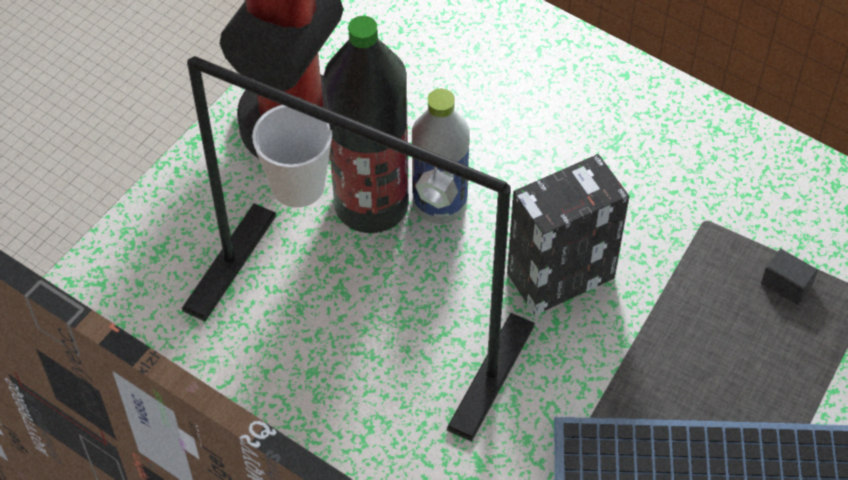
If I'm looking through this camera, how far away is the cup at (293, 145)? Report lengths in m.
Answer: Approximately 1.60 m.
Measure the straight-line distance from the cup at (293, 145) to the bottle at (445, 141). Report lengths in m.
Answer: Best guess: 0.24 m.
What's the depth of the box at (566, 233) in this frame? Report lengths in m.
Answer: Roughly 1.71 m from the viewpoint.
Please tell me the depth of the bottle at (445, 141) as seen from the camera. Report lengths in m.
Answer: 1.78 m from the camera.
What depth does the camera see the nut at (436, 188) at? Report lengths in m.
Answer: It's about 1.50 m away.
Along the viewing direction, how far away is the surface at (582, 213)? Report lengths in m.
Answer: It's 1.70 m away.
what's the real distance the nut at (436, 188) to the box at (566, 233)
Report lengths in m.
Answer: Looks like 0.25 m.
depth check: the surface at (422, 40) vs the surface at (448, 429), which is farther
Answer: Farther: the surface at (422, 40)
